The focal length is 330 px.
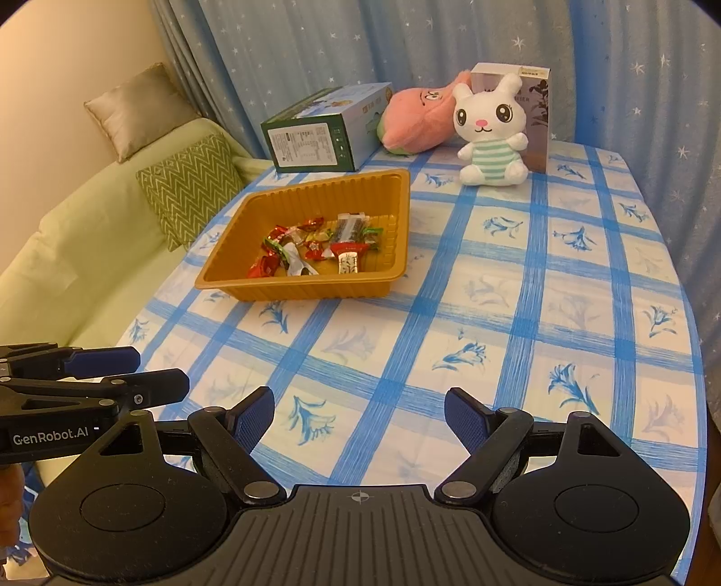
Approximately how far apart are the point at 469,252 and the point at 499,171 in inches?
6.55

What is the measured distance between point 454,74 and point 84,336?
1.590m

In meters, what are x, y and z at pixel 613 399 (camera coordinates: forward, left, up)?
(0.251, -0.245, -0.085)

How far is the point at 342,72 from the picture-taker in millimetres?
814

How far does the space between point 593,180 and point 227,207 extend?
0.724m

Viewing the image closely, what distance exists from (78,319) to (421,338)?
56.03 inches

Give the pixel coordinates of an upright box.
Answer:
(538, 122)

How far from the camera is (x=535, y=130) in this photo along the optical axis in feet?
1.480

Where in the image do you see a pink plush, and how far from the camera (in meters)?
(414,119), 0.544 meters

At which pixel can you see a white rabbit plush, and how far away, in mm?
(491, 131), 432 mm

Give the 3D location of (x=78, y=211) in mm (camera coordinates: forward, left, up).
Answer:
(944, 1118, 399)

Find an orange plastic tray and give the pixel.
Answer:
[397,211]

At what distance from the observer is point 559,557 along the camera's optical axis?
0.115 feet

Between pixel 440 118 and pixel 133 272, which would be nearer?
pixel 440 118

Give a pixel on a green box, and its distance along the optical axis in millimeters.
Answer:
(323,135), 582 millimeters

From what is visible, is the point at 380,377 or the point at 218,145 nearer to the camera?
the point at 380,377

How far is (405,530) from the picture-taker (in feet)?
0.154

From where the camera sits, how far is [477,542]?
0.043 meters

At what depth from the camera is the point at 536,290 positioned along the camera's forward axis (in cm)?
35.6

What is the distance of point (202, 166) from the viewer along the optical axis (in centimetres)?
115.4

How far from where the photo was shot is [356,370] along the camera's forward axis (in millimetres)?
348

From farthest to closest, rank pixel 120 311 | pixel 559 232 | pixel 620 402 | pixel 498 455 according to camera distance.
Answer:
pixel 120 311 → pixel 559 232 → pixel 620 402 → pixel 498 455
